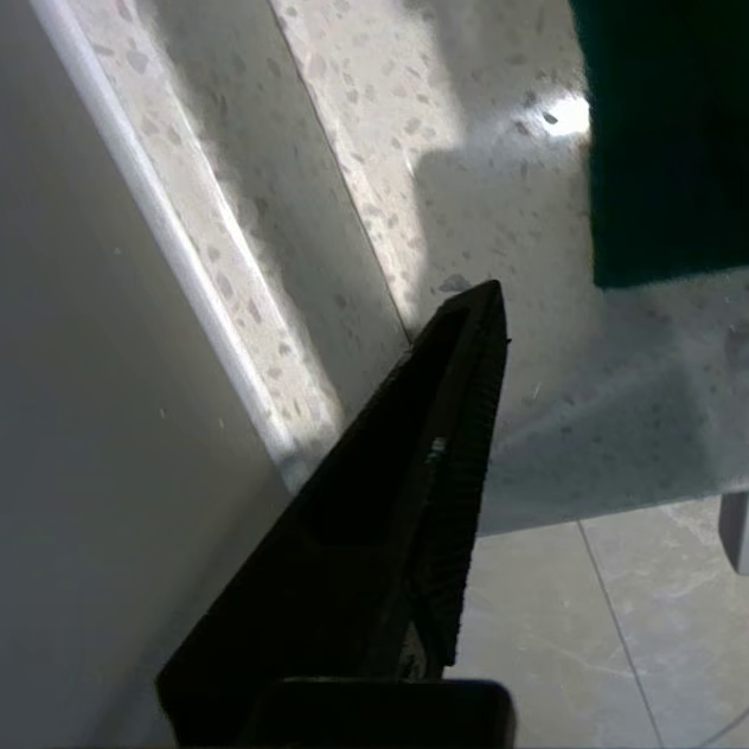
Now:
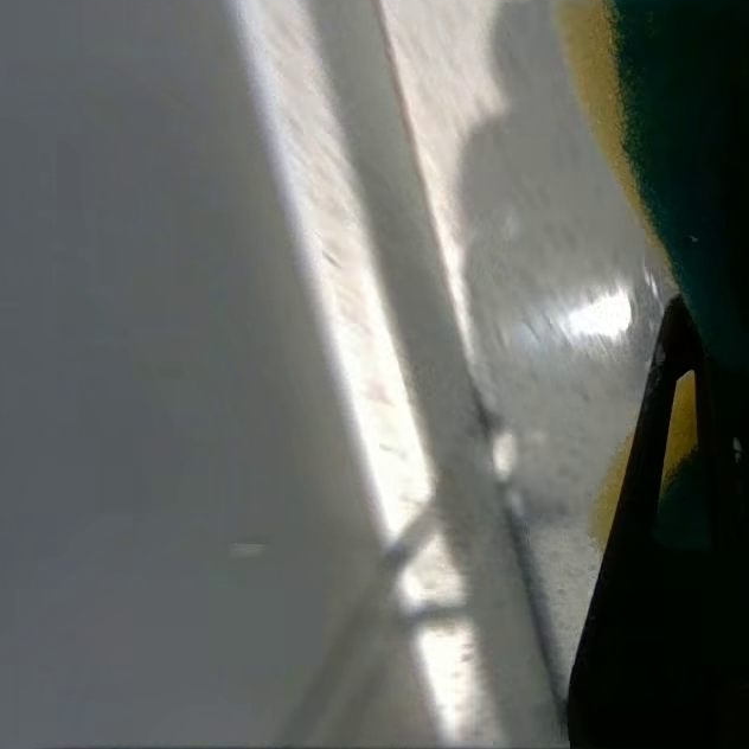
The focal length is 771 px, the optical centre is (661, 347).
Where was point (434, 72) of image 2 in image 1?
out of view
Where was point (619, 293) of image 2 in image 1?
out of view
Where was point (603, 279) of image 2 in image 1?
out of view
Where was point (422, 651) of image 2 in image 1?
[216, 341]
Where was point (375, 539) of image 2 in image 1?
[109, 182]
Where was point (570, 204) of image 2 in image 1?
out of view
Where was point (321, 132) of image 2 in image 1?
out of view
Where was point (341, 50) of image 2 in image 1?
out of view
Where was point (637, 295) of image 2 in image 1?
out of view
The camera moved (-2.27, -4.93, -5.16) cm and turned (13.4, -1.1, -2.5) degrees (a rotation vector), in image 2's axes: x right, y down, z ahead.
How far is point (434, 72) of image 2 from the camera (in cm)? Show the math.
Match in image 1: out of view, so can't triangulate
Estimated depth ~ 20.6 cm
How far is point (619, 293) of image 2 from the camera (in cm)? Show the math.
Match in image 1: out of view, so can't triangulate
Estimated depth ~ 21.7 cm
